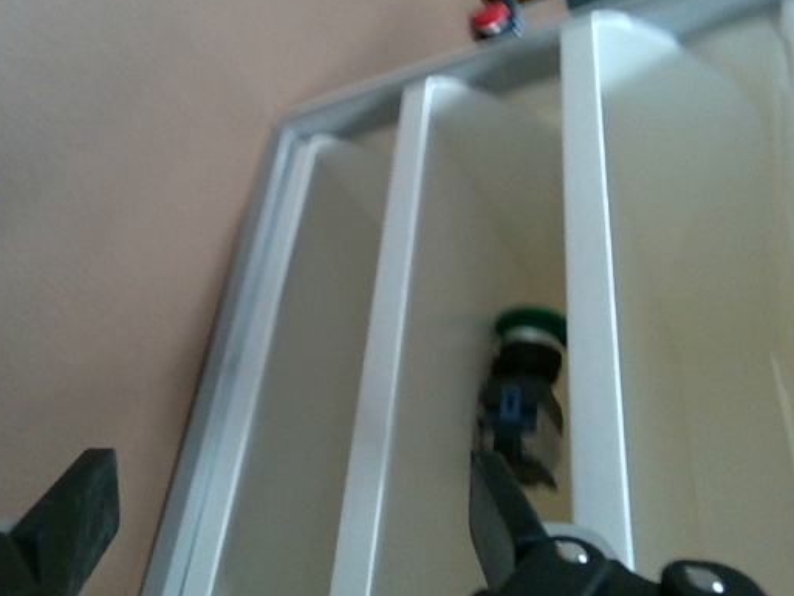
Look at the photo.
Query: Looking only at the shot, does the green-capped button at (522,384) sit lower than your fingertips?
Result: no
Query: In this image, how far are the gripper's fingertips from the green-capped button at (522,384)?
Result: 14.2 centimetres
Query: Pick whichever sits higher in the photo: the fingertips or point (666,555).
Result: the fingertips
